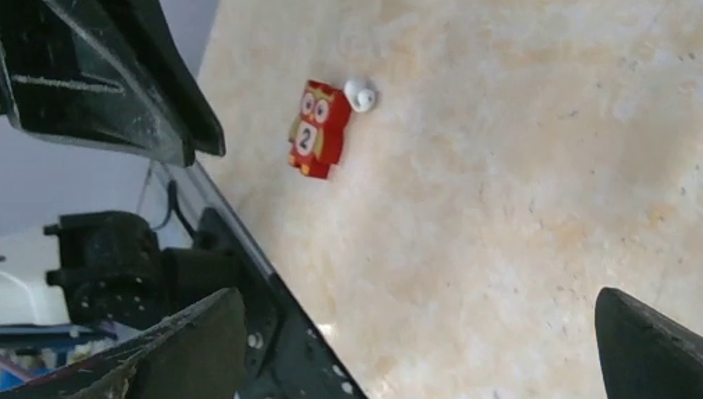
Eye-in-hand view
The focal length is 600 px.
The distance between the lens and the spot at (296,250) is 51.1 centimetres.
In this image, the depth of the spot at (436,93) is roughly 38.8 centimetres.
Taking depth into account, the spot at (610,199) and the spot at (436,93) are 14.8 centimetres apart.
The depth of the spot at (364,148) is 44.8 centimetres.
